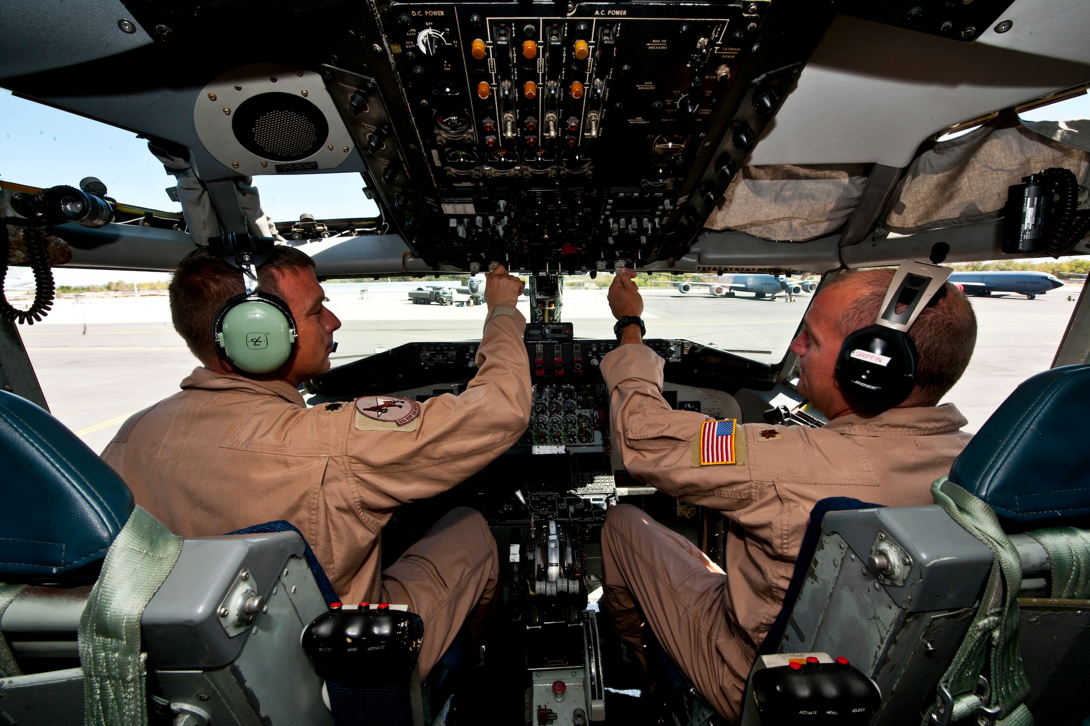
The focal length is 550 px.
camera-to-seated pilot wearing headset at (777, 462) distance (centimeters):
67.8
the headset headband at (910, 293) depth from viewpoint (centimeters):
66.1
depth to the black bose headset at (888, 341) (centimeters):
64.5
